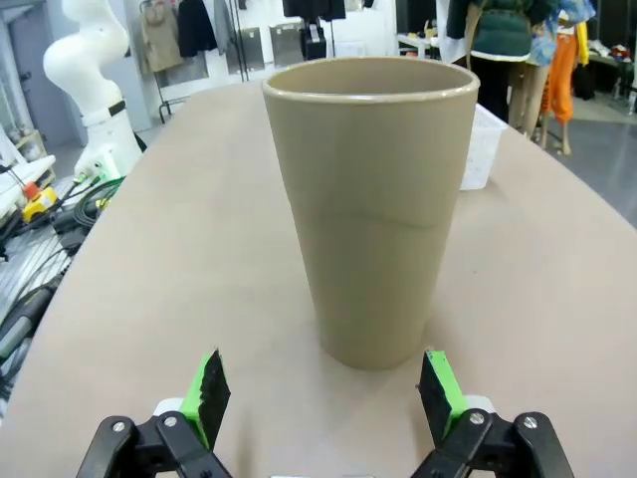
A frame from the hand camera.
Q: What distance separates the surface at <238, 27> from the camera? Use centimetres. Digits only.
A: 321.5
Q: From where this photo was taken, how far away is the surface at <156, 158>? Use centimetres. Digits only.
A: 50.8
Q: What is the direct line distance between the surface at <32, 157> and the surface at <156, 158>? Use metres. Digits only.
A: 3.070
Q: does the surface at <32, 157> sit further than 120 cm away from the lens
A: Yes
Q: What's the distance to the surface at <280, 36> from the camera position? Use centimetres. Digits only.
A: 335.5
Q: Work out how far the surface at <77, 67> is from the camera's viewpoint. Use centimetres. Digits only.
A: 55.7
